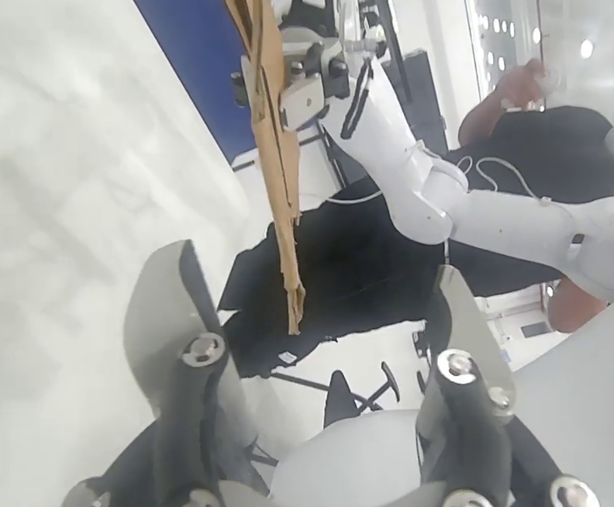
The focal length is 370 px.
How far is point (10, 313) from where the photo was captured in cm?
26.6

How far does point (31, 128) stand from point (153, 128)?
18.5 cm

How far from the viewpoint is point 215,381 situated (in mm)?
86

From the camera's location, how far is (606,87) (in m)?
4.841

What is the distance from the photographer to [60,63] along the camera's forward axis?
0.383 m

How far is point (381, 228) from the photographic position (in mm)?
864

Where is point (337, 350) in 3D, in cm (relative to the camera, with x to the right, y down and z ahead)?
(25.0, 78.5, 298.3)

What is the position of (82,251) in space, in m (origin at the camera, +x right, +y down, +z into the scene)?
(-0.199, -0.002, 0.340)

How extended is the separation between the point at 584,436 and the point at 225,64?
2.518 feet

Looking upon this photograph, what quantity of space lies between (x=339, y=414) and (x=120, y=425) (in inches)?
54.32

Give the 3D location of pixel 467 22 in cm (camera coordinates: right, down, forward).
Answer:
(236.3, -340.7, 537.2)

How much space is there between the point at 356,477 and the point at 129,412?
234mm

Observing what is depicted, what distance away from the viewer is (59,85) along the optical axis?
1.225 feet

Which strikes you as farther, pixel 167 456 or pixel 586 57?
pixel 586 57

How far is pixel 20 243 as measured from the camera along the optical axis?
291 mm

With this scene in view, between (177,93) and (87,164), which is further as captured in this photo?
(177,93)

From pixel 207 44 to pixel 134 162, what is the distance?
373mm

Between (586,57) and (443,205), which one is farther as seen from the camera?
(586,57)

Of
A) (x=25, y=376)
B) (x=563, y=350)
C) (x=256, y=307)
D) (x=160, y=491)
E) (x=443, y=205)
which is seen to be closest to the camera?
(x=160, y=491)

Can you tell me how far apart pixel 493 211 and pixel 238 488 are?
1.817ft

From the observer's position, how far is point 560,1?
5.163m

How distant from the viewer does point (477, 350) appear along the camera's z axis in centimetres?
9.2

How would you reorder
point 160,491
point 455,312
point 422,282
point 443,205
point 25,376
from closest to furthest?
1. point 160,491
2. point 455,312
3. point 25,376
4. point 443,205
5. point 422,282
